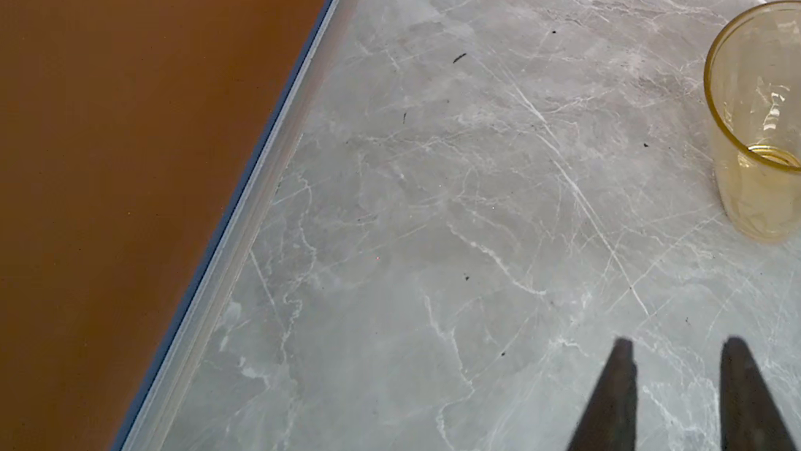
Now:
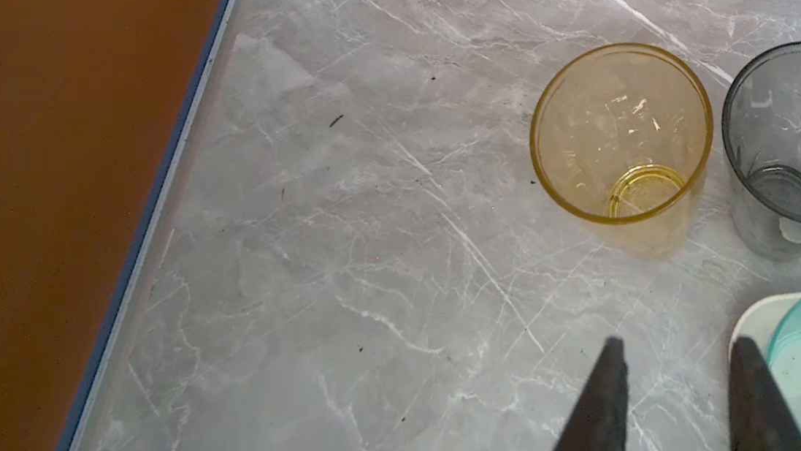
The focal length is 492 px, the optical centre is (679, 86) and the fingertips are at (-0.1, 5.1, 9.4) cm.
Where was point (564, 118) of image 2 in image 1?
[730, 69]
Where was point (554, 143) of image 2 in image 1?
[721, 91]
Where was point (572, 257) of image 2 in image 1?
[681, 225]
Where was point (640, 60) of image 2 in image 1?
out of view
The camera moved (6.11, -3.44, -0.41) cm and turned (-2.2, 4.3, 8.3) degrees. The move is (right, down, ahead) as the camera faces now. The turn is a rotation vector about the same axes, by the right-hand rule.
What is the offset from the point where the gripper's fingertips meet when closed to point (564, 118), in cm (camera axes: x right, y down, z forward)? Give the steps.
Same point in image 1: (730, 69)
Lens distortion: small
Without the rotation = (730, 69) rotated by (2.2, -4.3, -8.3) degrees = (689, 46)
Parallax in x = 689 - 564 = 125 px
Pixels from centre = 689 - 679 = 10 px
Depth = (focal length * move right - pixels from centre * move ahead) / parallax = (492 * 6.11 - 10 * (-0.41)) / 125 = (3006.12 - (-4.1)) / 125 = 3010.22 / 125 = 24.1 cm
Right of the camera = (x - centre x) * depth / focal length = (564 - 679) * 24.1 / 492 = -5.6 cm
Down from the camera = (y - centre y) * depth / focal length = (118 - 86) * 24.1 / 492 = 1.6 cm
Offset = (right, down, depth) - fingertips = (-5.6, 1.6, 24.1) - (-0.1, 5.1, 9.4) = (-5.5, -3.5, 14.7) cm
Would the fingertips close on that exact spot? no
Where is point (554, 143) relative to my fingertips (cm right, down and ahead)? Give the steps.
Same point in image 1: (721, 91)
Lens distortion: small
Without the rotation = (721, 91) rotated by (2.2, -4.3, -8.3) degrees = (683, 69)
Parallax in x = 683 - 554 = 129 px
Pixels from centre = 683 - 679 = 4 px
Depth = (focal length * move right - pixels from centre * move ahead) / parallax = (492 * 6.11 - 4 * (-0.41)) / 129 = (3006.12 - (-1.64)) / 129 = 3007.76 / 129 = 23.3 cm
Right of the camera: about -5.9 cm
Down from the camera: about 2.5 cm
Offset = (right, down, depth) - fingertips = (-5.9, 2.5, 23.3) - (-0.1, 5.1, 9.4) = (-5.8, -2.6, 13.9) cm
Would the fingertips close on that exact spot? no
